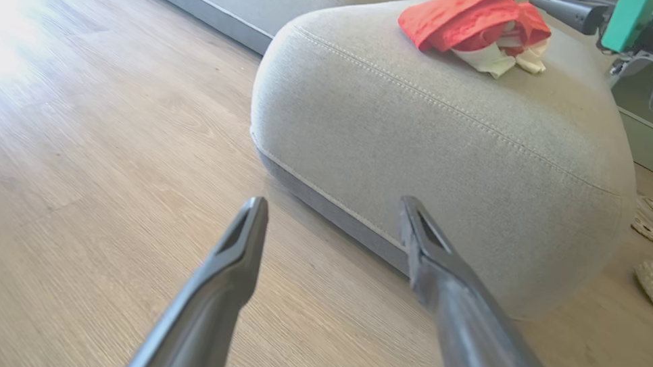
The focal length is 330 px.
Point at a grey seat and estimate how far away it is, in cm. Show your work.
Location: (426, 127)
Endpoints: (263, 57), (633, 215)
Size in pixels = √((633 − 263)² + (215 − 57)²) = 402 px
True size ≈ 54.2 cm
Depth = focal length × true size / size in pixels = 330 × 54.2 / 402 = 44.5 cm
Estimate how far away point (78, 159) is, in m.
0.61
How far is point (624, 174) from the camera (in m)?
0.39
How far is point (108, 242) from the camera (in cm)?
50.9
